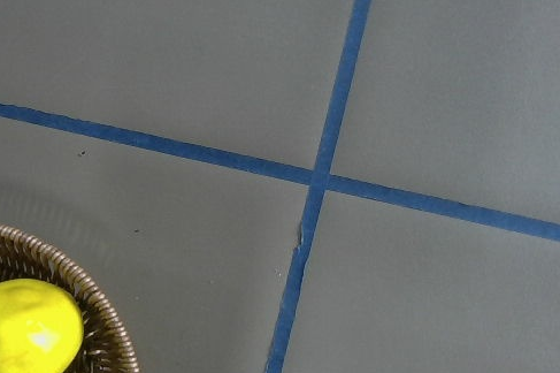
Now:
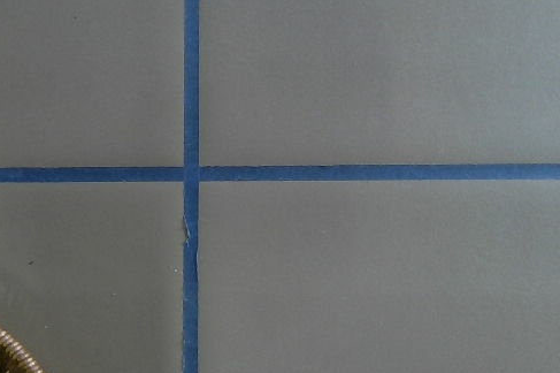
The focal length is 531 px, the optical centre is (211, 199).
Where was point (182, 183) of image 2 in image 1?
[307, 187]
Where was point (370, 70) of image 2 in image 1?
[541, 114]
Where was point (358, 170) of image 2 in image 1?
[500, 217]
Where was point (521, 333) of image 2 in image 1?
out of view
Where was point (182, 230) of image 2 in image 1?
[296, 235]
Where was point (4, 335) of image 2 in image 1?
[102, 298]
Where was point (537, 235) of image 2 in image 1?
out of view
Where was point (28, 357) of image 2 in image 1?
[120, 326]
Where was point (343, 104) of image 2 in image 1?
[501, 143]
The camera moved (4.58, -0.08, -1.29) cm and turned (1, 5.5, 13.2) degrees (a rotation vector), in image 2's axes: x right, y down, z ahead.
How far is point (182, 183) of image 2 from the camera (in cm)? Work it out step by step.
Same point in image 1: (307, 187)
Lens distortion: small
Corrected for the turn = (307, 187) rotated by (-1, -5.5, -13.2) degrees = (251, 181)
Disparity in x = 251 − 182 = 69 px
Pixels from centre = 251 − 211 = 40 px
Depth = (focal length × move right − pixels from centre × move ahead) / disparity = (531 × 4.58 − 40 × (-1.29)) / 69 = (2431.98 − (-51.6)) / 69 = 2483.58 / 69 = 36.0 cm
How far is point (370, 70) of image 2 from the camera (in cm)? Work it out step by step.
Same point in image 1: (541, 114)
Lens distortion: small
Corrected for the turn = (541, 114) rotated by (-1, -5.5, -13.2) degrees = (449, 64)
Disparity in x = 449 − 370 = 79 px
Pixels from centre = 449 − 211 = 238 px
Depth = (focal length × move right − pixels from centre × move ahead) / disparity = (531 × 4.58 − 238 × (-1.29)) / 79 = (2431.98 − (-307.02)) / 79 = 2739 / 79 = 34.7 cm
